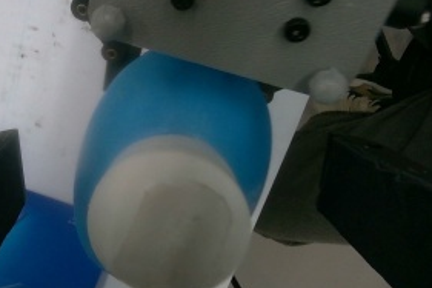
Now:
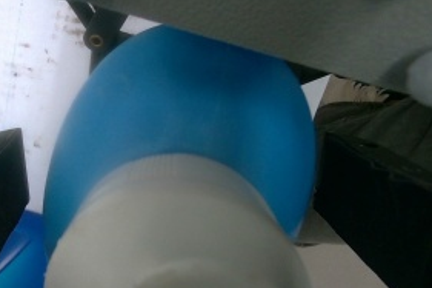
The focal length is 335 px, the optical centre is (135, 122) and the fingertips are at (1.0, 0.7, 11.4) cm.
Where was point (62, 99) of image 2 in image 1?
[66, 82]
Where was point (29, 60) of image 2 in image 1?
[37, 43]
